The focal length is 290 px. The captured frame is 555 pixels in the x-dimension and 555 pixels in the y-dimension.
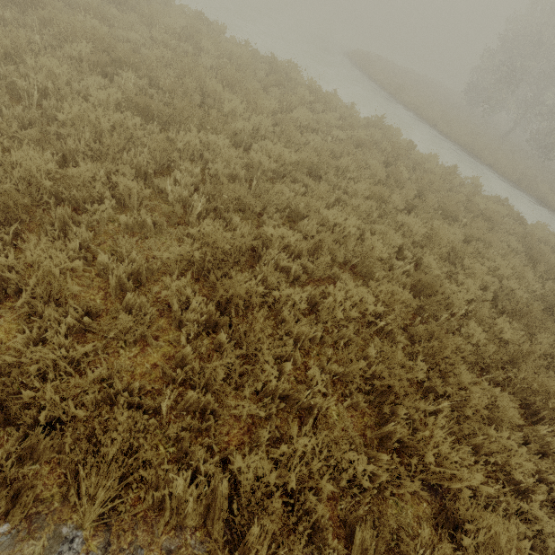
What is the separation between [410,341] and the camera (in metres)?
4.71

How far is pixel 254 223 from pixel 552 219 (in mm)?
18506

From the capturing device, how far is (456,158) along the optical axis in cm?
1586

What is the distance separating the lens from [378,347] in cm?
390

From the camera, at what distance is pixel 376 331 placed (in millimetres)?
4545

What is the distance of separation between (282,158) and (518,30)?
3183 cm

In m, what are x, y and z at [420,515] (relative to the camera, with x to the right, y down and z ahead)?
(1.51, 2.51, 3.05)

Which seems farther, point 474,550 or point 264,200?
point 264,200

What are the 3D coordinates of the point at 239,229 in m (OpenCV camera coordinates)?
(-0.59, -0.74, 4.43)

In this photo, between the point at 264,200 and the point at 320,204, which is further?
the point at 320,204

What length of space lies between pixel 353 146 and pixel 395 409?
7213 millimetres

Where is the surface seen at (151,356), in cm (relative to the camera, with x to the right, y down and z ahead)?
(-131, 82, 300)

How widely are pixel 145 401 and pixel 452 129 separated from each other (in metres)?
22.8

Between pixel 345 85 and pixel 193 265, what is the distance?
17919mm

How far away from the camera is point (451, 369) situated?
424 cm

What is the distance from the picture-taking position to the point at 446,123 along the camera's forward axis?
1853cm

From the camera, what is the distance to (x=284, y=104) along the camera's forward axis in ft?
27.8

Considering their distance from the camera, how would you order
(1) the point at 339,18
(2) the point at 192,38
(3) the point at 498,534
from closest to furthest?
(3) the point at 498,534, (2) the point at 192,38, (1) the point at 339,18

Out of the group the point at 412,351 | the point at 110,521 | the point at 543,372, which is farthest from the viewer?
the point at 543,372

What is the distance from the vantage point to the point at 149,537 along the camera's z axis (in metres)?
2.01

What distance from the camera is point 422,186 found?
8.67m
